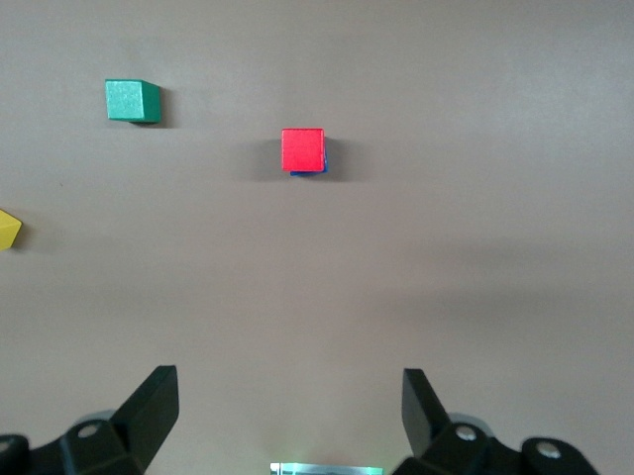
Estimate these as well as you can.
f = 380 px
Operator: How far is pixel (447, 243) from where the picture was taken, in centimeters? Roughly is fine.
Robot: Approx. 57cm.
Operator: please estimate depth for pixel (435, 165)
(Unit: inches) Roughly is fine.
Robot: Approx. 21in.
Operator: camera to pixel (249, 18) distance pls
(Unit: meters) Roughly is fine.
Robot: Approx. 0.51m.
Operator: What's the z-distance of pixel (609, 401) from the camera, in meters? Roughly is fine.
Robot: Approx. 0.61m.
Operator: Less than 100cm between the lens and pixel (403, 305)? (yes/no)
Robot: Yes.
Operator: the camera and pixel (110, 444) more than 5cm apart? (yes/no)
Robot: Yes.
